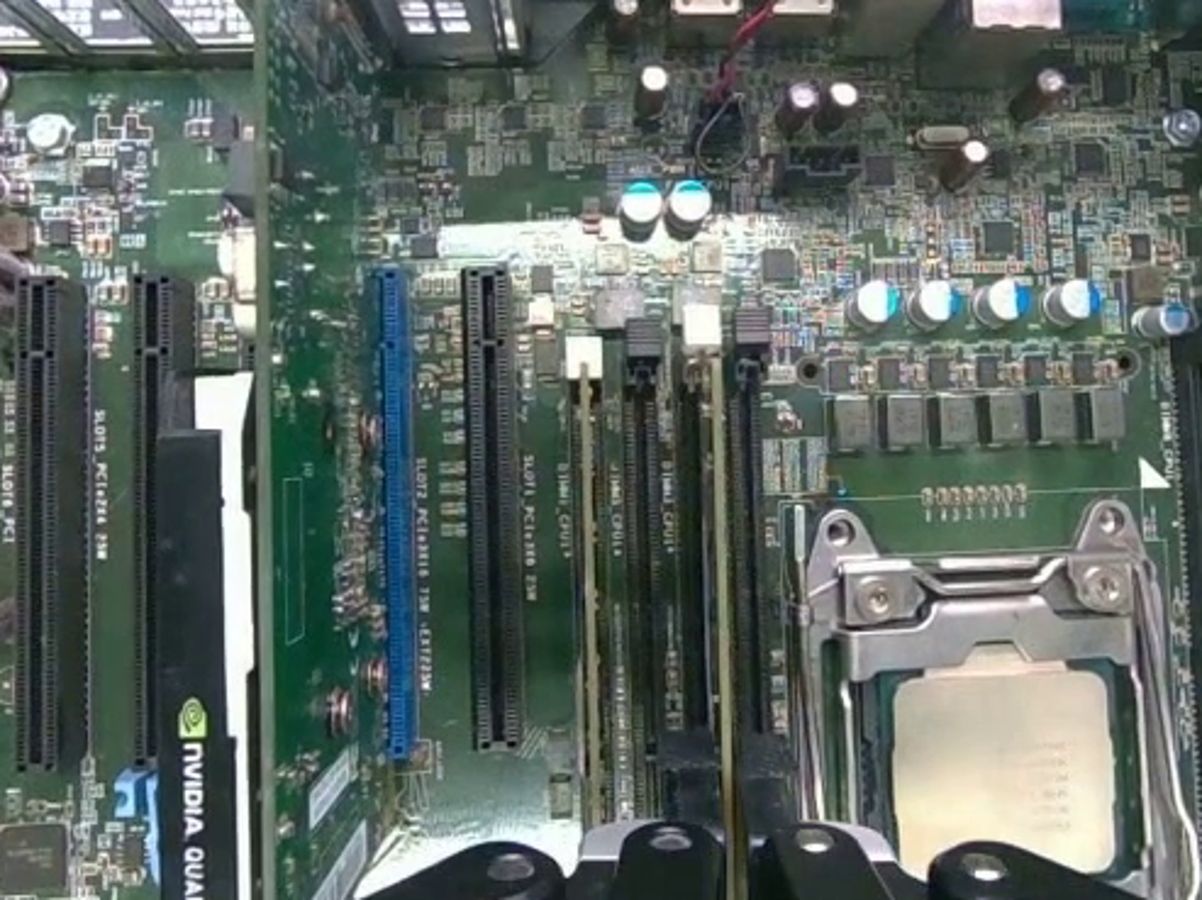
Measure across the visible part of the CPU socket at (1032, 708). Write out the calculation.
Real span ~ 7.4 cm
Endpoints: (800, 717), (1168, 704)
Apparent span = sqrt((1168 - 800)**2 + (717 - 704)**2) = 368 px
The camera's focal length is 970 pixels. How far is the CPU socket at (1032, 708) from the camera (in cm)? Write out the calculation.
Distance from the camera = focal length * real span / apparent span = 970 * 7.4 / 368 = 19.5 cm
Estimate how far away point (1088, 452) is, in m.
0.196
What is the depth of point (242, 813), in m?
0.115
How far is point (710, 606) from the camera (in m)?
0.181
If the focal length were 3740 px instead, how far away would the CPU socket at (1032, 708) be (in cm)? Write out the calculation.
Distance from the camera = focal length * real span / apparent span = 3740 * 7.4 / 368 = 75.2 cm
